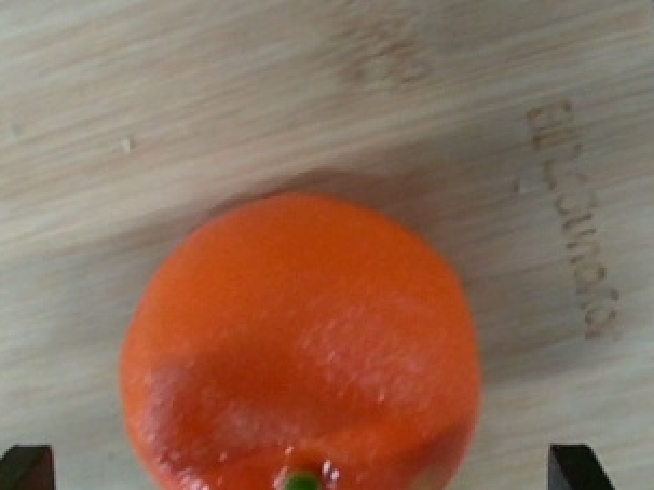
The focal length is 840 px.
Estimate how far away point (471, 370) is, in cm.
16.8
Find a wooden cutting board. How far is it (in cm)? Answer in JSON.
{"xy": [197, 9], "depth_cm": 17.3}
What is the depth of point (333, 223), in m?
0.169
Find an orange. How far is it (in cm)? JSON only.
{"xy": [301, 370], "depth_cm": 15.2}
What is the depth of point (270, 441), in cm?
15.4
